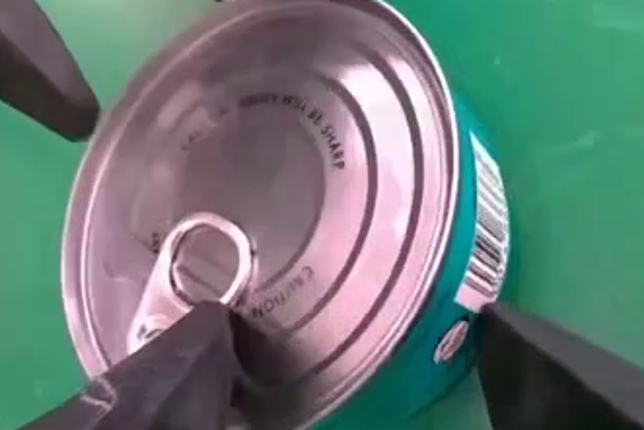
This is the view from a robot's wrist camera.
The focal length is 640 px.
Q: Before approaching the plain-lidded tin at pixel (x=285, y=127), how far must I move horizontally and vertically to be lined up, in centimetres?
A: Left by 2 cm and up by 3 cm
Q: From this vantage point, how far off is the plain-lidded tin, in centimetres?
A: About 11 cm
